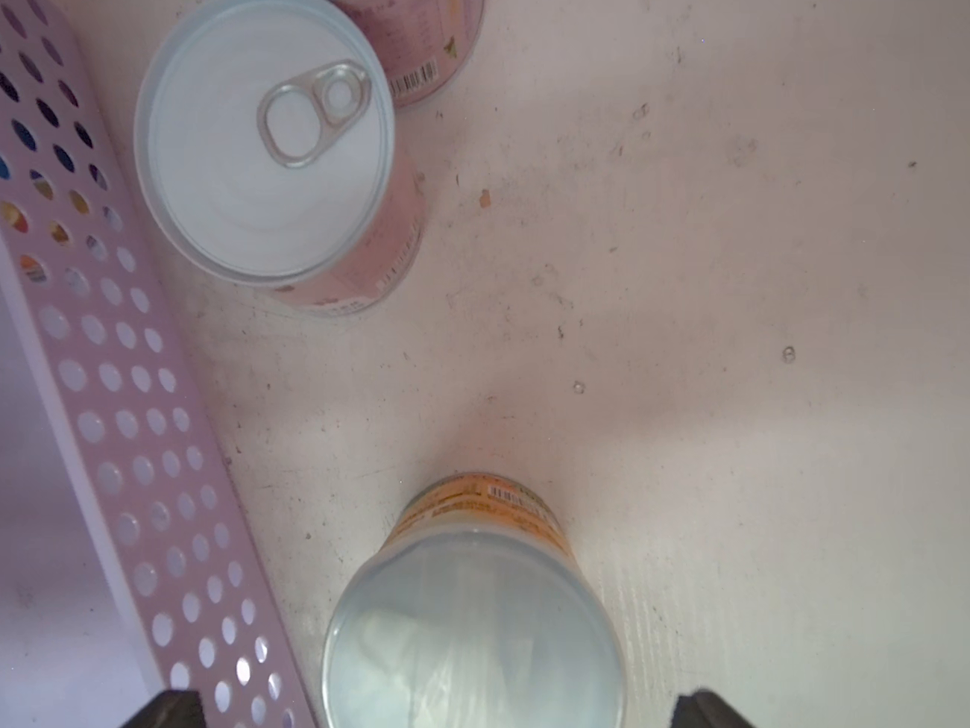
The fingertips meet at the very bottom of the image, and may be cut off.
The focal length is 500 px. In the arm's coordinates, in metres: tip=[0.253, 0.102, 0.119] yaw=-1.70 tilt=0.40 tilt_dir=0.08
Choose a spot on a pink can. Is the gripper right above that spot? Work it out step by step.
Pink can: pixel (279, 180)
Where the gripper would land: (459, 649)
Error right in the image ≈ -0.053 m
Error up in the image ≈ 0.115 m
Image right, in the arm's axes = (cos(yaw), sin(yaw)) = (cos(-1.70), sin(-1.70)) = (-0.129, -0.992)
Image up, in the arm's axes = (-sin(yaw), cos(yaw)) = (0.992, -0.129)
Move = error right × image right + error up × image up = -0.053 × (-0.129, -0.992) + 0.115 × (0.992, -0.129) = (0.121, 0.038) m
New position = tip + move = (0.253, 0.102) + (0.121, 0.038) = (0.374, 0.140) m
Length of the move = √(0.121² + 0.038²) = 0.127 m
Lined up (within 0.02 m)? 0.127 ≥ 0.02, so no
